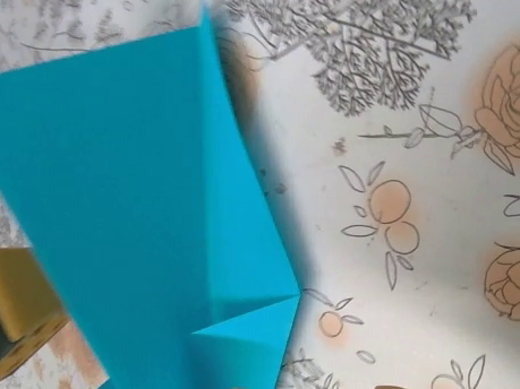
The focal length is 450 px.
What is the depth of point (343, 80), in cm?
12.3
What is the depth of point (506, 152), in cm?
9.8
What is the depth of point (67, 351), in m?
0.27
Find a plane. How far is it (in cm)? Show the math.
Position in the image: (117, 181)
Edges: (54, 284), (269, 211)
Span in the image = sqrt((269 - 54)^2 + (284 - 211)^2) = 227 px
Real span ≈ 6.6 cm
Distance = focal length * real span / span in the image = 450 * 6.6 / 227 = 13.1 cm
